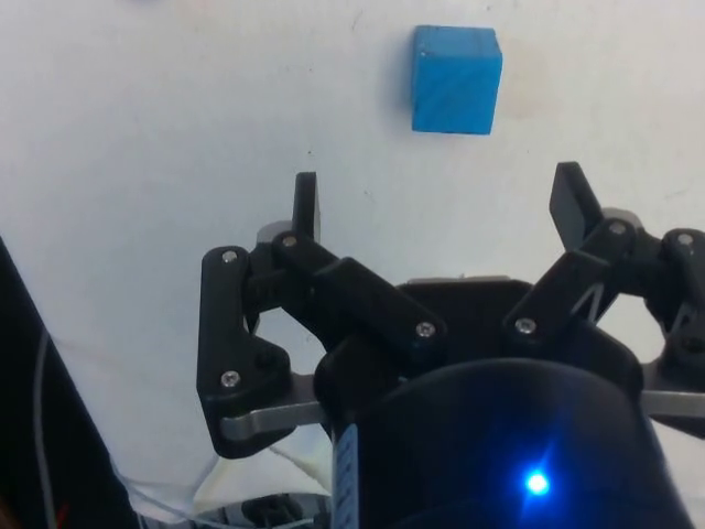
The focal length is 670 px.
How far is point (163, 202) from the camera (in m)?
0.519
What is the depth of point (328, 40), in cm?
43.2
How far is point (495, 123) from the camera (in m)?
0.462
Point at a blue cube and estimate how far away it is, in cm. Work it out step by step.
Position in the image: (456, 79)
Edges: (453, 132), (458, 28)
Apparent size = sqrt((458 - 453)^2 + (132 - 28)^2) = 104 px
True size: about 6.5 cm
Depth = focal length * true size / apparent size = 670 * 6.5 / 104 = 41.9 cm
